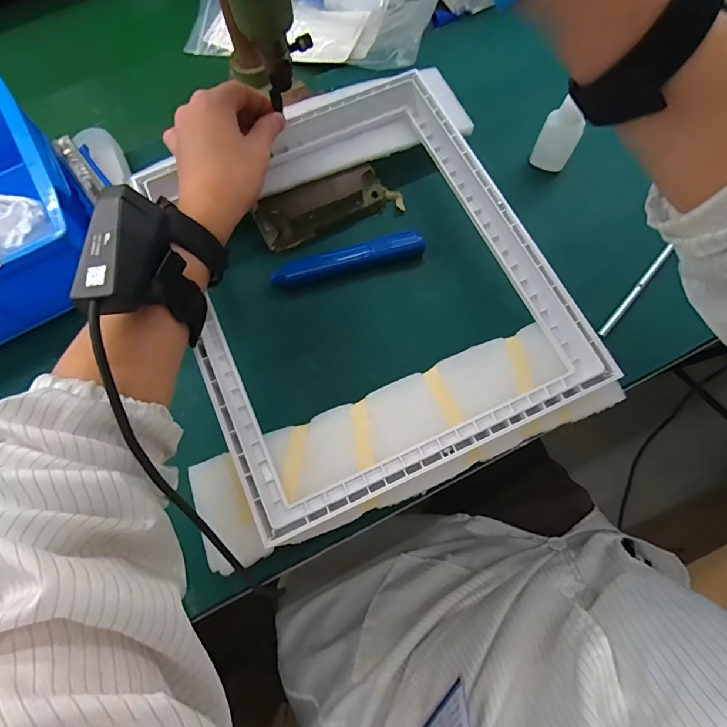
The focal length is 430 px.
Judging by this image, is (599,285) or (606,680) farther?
(599,285)

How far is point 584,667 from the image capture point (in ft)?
0.867

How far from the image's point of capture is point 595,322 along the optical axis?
0.415 metres

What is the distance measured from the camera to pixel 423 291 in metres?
0.407

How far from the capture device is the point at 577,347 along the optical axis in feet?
1.087

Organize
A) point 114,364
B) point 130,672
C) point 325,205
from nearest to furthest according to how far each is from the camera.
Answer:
1. point 130,672
2. point 114,364
3. point 325,205

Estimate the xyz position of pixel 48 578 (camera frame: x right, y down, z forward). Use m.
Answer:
(-0.123, 0.084, 0.168)

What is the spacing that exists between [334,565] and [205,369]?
14.21 inches

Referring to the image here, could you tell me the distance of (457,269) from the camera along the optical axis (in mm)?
406

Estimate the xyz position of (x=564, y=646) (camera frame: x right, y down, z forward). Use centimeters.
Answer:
(14.6, 20.7, 31.4)

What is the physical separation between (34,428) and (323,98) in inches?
14.27

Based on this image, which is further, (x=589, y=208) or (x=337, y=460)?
(x=589, y=208)

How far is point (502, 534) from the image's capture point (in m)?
0.518

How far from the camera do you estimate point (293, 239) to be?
41.2cm

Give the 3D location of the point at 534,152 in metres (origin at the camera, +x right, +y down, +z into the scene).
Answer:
(0.171, -0.211, 0.430)

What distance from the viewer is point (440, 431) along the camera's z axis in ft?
1.055

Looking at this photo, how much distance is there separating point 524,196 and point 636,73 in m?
0.276

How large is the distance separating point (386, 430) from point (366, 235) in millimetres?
210

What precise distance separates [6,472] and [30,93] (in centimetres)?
74.6

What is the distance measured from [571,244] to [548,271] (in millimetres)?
131

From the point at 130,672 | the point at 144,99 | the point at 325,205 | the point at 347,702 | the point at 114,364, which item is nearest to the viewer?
the point at 130,672

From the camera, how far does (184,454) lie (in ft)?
1.100

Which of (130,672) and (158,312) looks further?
(158,312)
